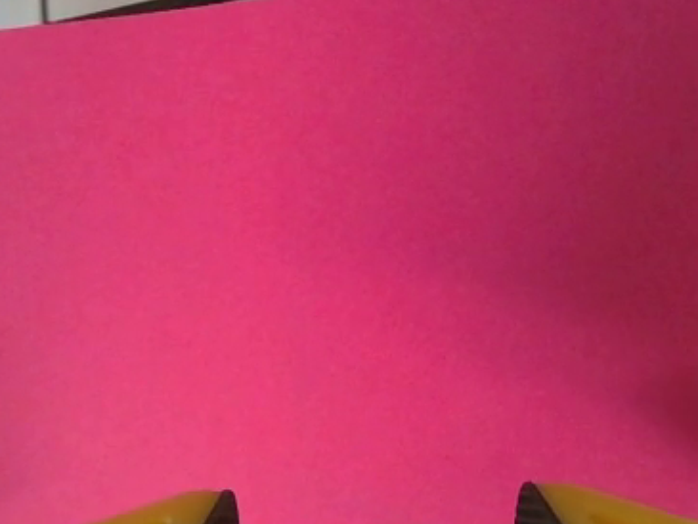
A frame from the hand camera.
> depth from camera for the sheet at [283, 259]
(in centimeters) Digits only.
15
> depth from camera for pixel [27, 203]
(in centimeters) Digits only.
16
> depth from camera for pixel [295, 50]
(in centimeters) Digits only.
14
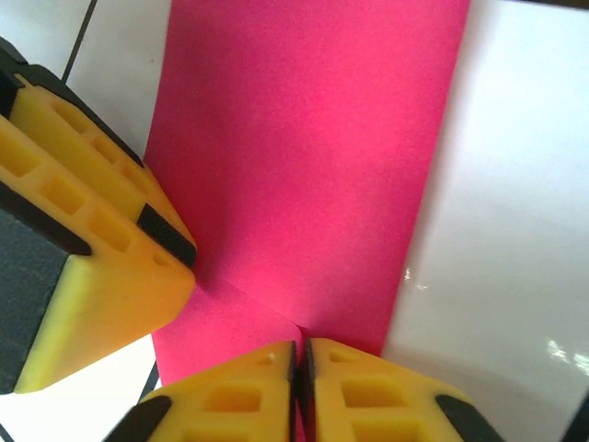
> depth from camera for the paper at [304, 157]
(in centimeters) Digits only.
10
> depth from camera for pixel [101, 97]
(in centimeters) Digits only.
14
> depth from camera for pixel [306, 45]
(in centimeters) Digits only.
11
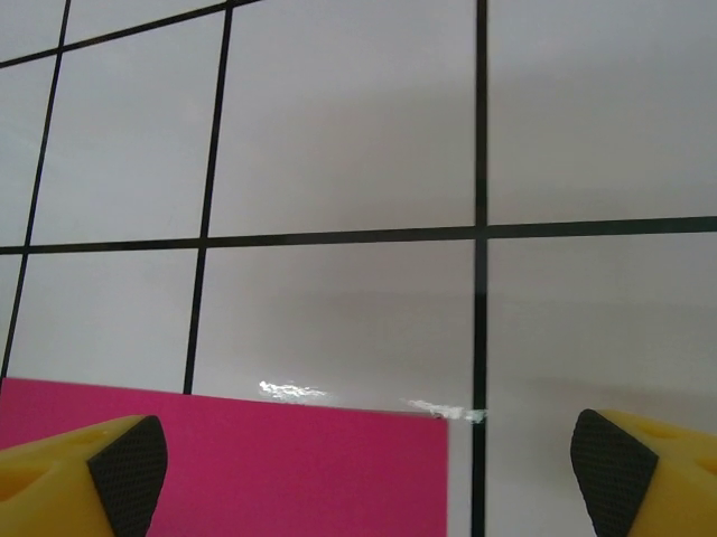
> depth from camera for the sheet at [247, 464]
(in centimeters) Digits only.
14
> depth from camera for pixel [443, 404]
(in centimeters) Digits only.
12
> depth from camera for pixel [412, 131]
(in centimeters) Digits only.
14
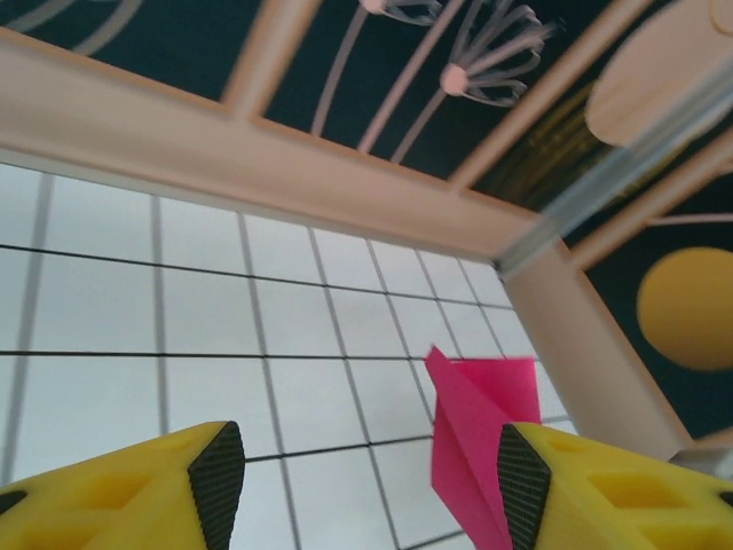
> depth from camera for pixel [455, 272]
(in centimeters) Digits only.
77
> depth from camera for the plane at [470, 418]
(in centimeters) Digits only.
29
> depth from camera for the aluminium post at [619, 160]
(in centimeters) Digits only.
76
